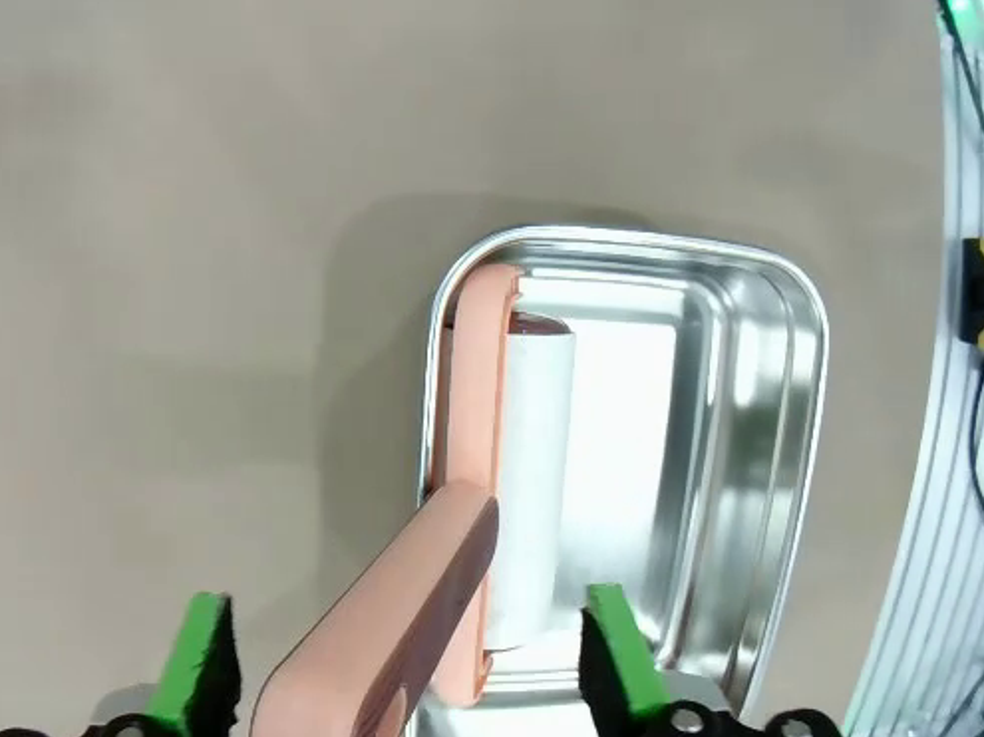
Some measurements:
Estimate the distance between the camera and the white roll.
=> Approx. 7.7 inches
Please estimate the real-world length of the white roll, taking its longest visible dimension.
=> Approx. 4.0 inches
